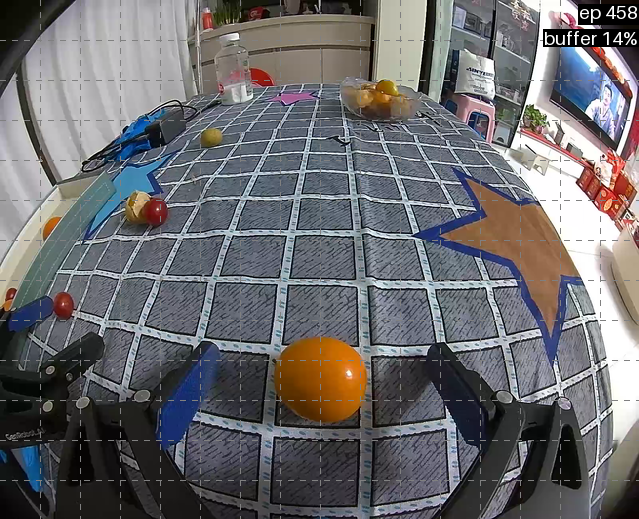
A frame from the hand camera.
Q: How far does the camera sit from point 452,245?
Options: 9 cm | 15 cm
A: 15 cm
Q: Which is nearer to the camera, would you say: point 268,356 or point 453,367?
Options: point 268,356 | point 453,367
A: point 453,367
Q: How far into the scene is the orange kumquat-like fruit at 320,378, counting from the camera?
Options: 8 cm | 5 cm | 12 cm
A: 8 cm
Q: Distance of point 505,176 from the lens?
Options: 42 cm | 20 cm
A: 20 cm
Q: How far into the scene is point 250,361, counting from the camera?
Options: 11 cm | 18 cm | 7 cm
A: 11 cm
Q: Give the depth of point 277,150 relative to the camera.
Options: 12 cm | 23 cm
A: 23 cm
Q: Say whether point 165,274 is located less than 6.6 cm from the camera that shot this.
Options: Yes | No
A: No
